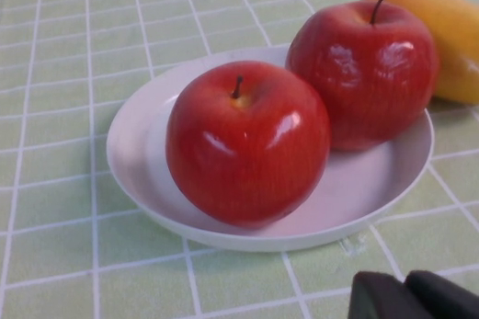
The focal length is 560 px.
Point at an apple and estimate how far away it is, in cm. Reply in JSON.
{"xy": [246, 151], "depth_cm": 24.3}
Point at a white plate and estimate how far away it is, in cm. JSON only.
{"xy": [361, 184], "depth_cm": 30.9}
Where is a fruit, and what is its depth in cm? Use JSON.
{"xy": [451, 17], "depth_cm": 33.4}
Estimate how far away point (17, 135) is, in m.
0.389
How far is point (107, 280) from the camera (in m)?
0.283
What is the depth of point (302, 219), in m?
0.296
